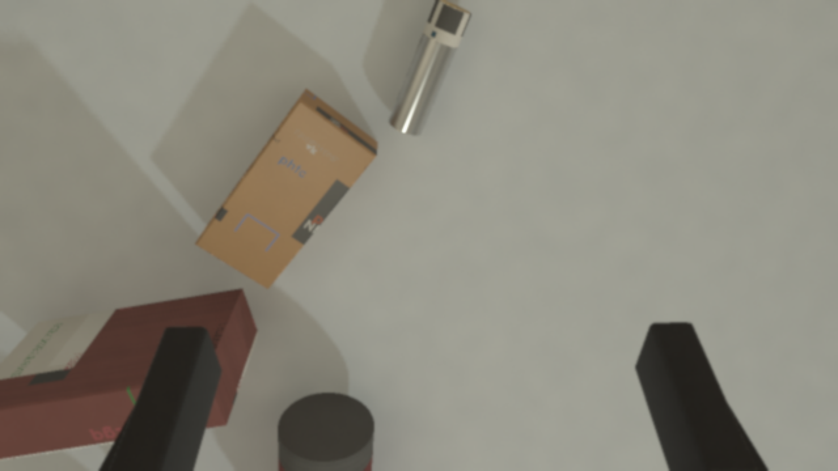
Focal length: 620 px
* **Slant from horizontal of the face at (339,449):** 90°
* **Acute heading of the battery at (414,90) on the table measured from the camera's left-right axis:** 68°
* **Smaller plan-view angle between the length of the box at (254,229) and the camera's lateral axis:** 51°
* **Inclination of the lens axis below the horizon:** 63°
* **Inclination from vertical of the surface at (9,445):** 90°
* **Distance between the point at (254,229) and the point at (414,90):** 3.4 in
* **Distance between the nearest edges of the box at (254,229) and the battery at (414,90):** 0.4 in
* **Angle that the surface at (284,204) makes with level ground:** 0°
